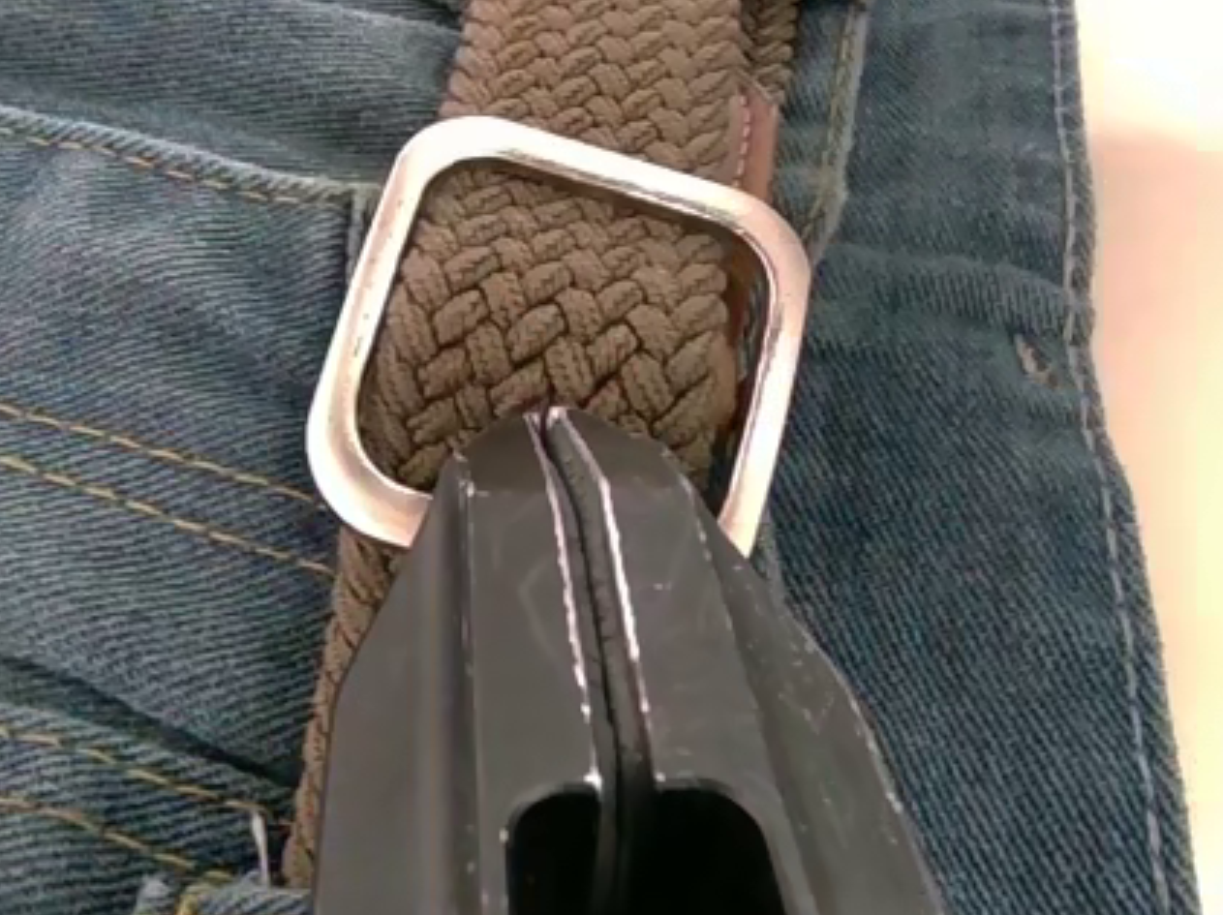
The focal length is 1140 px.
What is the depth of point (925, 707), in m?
0.10
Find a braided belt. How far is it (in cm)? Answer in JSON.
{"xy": [623, 33], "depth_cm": 12.4}
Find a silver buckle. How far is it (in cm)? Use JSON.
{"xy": [379, 506], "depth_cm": 9.8}
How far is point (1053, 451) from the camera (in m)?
0.12
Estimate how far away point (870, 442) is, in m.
0.12
